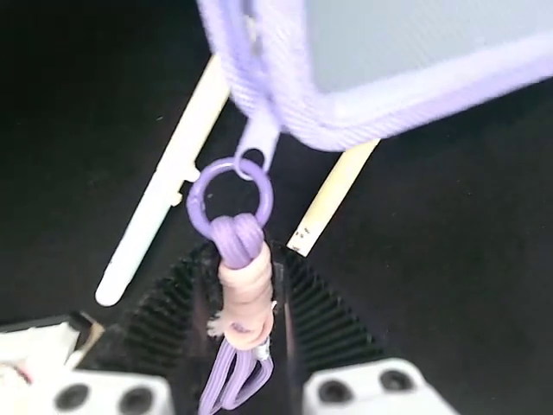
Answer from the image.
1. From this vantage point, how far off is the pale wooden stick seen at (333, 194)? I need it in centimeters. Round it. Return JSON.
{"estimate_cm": 18}
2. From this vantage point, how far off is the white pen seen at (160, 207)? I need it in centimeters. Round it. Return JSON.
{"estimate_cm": 17}
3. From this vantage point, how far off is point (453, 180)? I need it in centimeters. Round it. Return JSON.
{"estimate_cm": 19}
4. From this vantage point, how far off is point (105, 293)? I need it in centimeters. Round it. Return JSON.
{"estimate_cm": 19}
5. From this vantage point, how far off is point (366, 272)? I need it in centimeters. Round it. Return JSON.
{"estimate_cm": 20}
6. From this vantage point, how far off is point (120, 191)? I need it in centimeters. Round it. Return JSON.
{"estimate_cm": 17}
